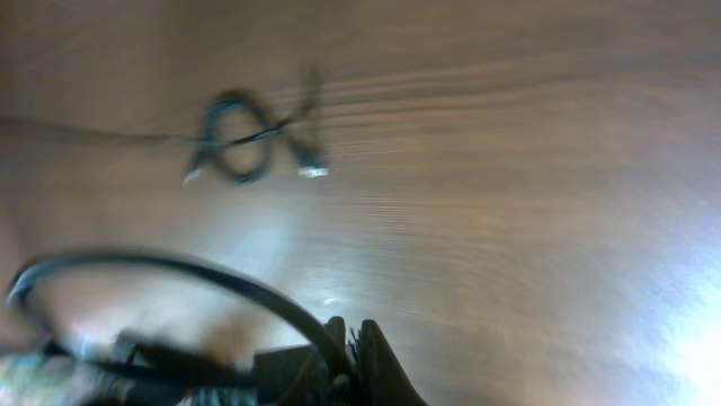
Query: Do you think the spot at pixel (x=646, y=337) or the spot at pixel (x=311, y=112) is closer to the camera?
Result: spot at pixel (x=646, y=337)
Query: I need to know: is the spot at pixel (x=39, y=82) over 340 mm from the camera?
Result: Yes.
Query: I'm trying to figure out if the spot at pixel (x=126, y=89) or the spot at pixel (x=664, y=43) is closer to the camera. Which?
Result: spot at pixel (x=664, y=43)
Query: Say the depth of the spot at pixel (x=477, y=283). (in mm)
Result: 292
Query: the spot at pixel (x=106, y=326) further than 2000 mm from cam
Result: No.
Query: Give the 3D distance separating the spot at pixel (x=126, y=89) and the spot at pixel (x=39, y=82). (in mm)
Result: 225
